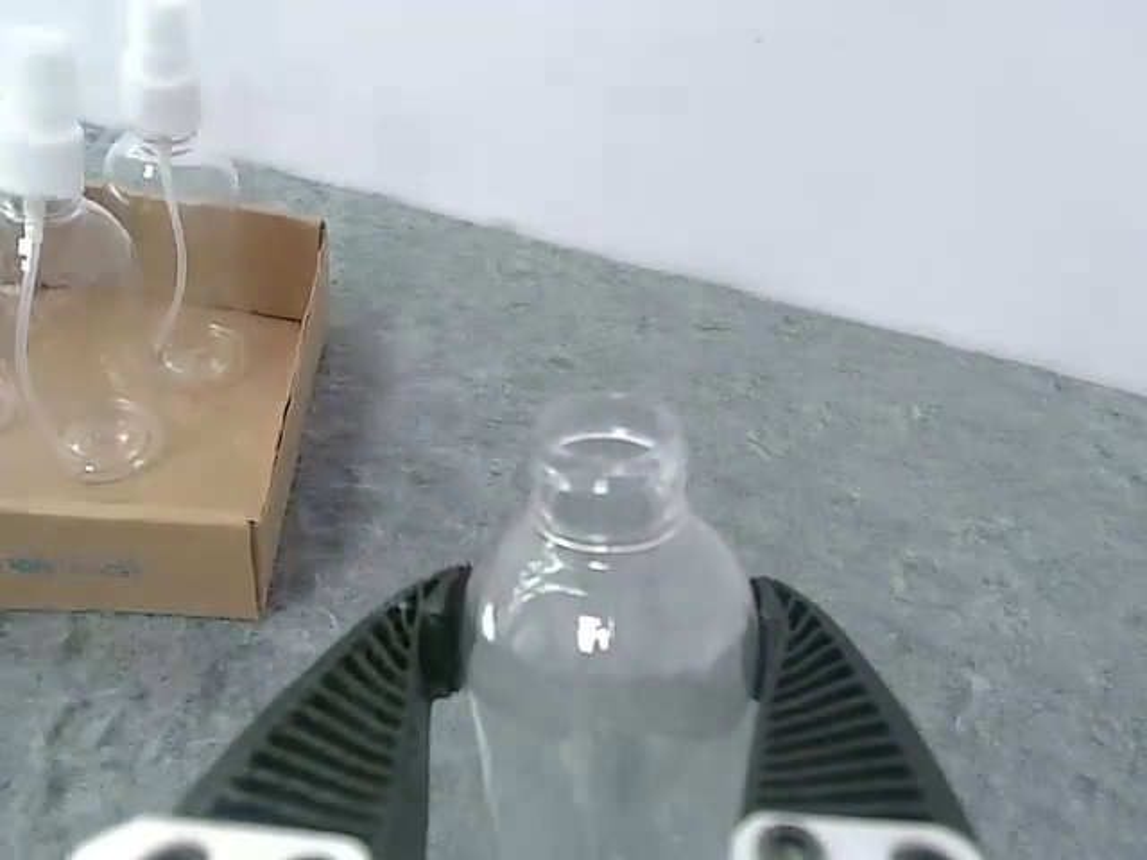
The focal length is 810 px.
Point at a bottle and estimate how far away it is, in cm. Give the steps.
Location: (612, 636)
Endpoints: (465, 627), (758, 627)
Apparent span = 758 − 465 = 293 px
Physical span ≈ 4.3 cm
Distance = focal length × physical span ÷ apparent span = 810 × 4.3 ÷ 293 = 11.9 cm
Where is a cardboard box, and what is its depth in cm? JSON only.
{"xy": [176, 538], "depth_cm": 22.8}
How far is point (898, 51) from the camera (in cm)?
38.6
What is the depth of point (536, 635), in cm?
11.5
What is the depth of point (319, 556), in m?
0.29
